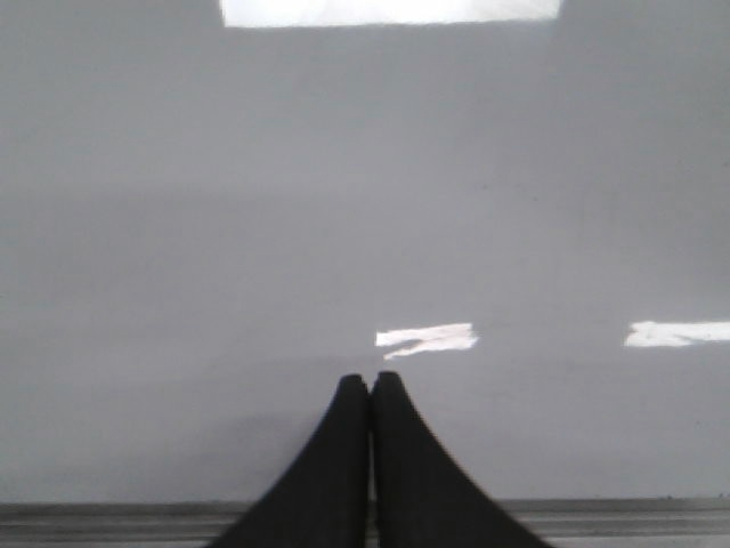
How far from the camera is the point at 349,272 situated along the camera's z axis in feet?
0.481

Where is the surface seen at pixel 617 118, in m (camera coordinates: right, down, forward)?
(0.067, -0.039, 0.153)

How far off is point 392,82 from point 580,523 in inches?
4.81

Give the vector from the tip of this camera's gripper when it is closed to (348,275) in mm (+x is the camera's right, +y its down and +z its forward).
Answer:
(-6, -28, 29)

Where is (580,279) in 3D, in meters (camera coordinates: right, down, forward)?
(0.056, 0.005, 0.149)

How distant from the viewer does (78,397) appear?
0.143 meters

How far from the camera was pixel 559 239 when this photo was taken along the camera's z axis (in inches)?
5.89

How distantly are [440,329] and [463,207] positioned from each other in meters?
0.033

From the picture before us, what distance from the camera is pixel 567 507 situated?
0.142 m

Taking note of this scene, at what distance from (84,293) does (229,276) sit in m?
0.037

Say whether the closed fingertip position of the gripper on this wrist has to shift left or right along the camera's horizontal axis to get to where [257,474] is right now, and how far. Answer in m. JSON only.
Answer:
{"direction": "left", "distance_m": 0.029}

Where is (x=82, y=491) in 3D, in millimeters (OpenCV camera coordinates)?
(-71, 57, 140)

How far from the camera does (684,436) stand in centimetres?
14.8

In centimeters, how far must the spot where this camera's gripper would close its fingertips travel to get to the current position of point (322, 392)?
3.1

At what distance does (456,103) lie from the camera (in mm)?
151

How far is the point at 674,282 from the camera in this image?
0.150 metres

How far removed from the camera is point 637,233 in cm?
15.1

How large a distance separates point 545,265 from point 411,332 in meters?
0.040

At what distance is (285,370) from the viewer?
14.5 cm

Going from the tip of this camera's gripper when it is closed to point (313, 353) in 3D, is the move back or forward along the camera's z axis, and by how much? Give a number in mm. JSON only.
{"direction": "forward", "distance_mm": 28}

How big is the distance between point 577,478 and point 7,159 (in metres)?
0.168

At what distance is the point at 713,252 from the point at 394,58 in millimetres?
100
